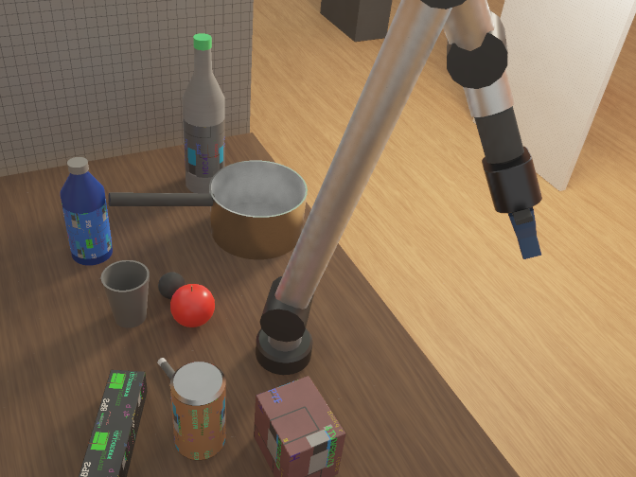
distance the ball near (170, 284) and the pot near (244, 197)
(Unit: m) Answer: 0.286
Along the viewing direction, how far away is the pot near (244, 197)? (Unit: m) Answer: 1.267
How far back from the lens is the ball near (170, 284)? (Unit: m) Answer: 1.040
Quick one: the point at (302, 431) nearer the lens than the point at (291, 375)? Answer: yes
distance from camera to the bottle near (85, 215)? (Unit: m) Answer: 1.045
